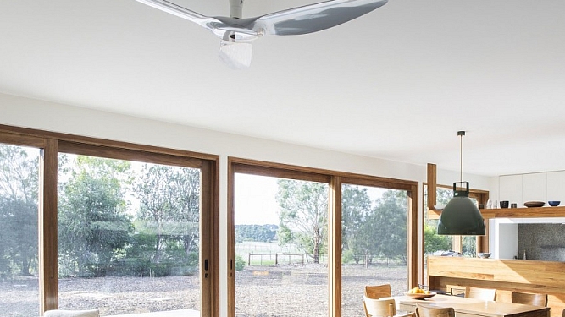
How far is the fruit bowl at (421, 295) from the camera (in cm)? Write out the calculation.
Edges: (406, 294), (435, 294)
True span ≈ 32.3 cm
Span in the image = 435 - 406 = 29 px
Focal length ≈ 510 px
Distance from the camera = focal length * true span / span in the image = 510 * 32.3 / 29 = 568.0 cm
